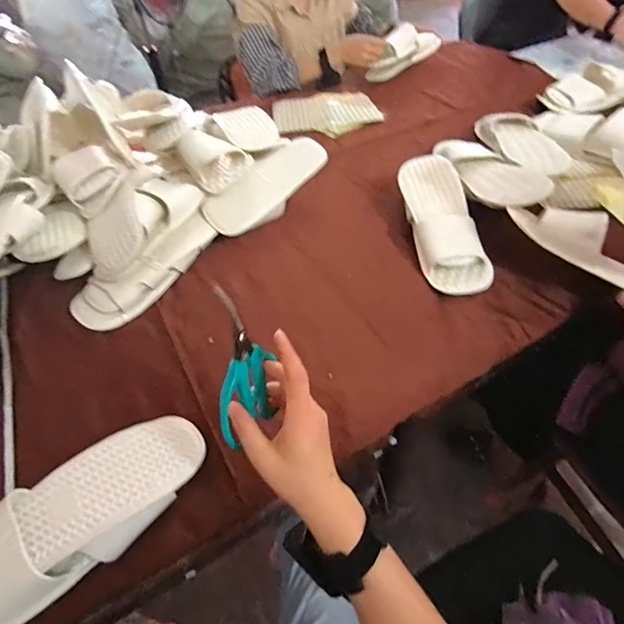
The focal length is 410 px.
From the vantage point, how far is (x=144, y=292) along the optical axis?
667mm

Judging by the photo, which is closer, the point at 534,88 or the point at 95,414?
the point at 95,414

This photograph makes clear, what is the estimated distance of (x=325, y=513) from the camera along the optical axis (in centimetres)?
35.5

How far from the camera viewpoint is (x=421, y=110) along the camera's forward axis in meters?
1.05

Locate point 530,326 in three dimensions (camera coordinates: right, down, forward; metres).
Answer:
(0.320, 0.022, 0.595)

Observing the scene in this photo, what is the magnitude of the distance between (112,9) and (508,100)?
7.380 feet

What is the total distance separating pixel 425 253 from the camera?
680mm

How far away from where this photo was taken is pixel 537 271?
2.250 ft

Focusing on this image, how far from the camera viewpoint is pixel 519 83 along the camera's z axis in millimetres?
1113

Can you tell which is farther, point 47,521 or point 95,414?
point 95,414

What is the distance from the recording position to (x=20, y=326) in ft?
2.18

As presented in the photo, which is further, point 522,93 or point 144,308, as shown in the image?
point 522,93

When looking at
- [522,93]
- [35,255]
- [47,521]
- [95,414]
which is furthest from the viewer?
[522,93]

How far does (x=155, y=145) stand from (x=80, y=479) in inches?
23.66

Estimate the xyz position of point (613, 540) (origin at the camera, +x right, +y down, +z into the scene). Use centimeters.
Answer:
(63.2, 47.8, 85.6)

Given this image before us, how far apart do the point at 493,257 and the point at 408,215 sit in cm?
17.1

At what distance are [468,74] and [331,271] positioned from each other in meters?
0.87

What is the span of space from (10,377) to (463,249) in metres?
0.72

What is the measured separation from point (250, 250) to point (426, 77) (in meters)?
0.83

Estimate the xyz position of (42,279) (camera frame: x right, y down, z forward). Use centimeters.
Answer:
(-46.1, -5.5, 70.7)

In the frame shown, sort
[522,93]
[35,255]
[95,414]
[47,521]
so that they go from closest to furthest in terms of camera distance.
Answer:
[47,521], [95,414], [35,255], [522,93]

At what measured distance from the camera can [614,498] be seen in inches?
34.35

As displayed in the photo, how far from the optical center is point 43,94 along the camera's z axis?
29.34 inches
